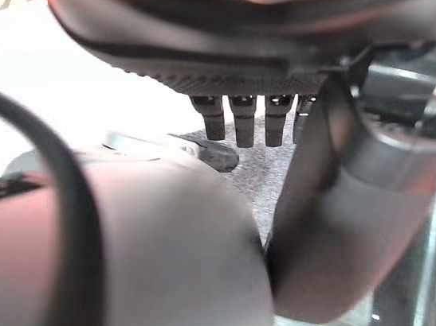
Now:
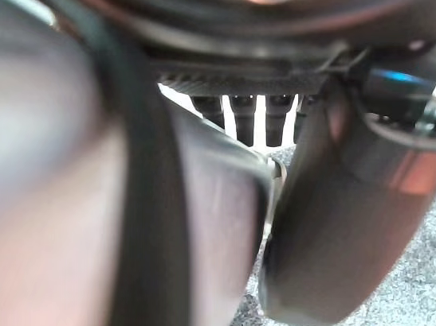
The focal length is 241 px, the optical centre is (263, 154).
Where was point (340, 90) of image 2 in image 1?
on the gripper
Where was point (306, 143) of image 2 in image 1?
on the gripper
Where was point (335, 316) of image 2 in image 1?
on the gripper
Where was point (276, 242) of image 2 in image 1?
on the gripper
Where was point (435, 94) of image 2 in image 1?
on the gripper
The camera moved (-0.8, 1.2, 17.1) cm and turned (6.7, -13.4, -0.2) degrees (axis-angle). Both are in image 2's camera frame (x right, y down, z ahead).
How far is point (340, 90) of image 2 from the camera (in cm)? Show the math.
In image 1: it moves with the camera, so can't triangulate
Depth ≈ 6.0 cm
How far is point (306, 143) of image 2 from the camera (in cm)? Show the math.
In image 1: it moves with the camera, so can't triangulate
Depth ≈ 6.8 cm
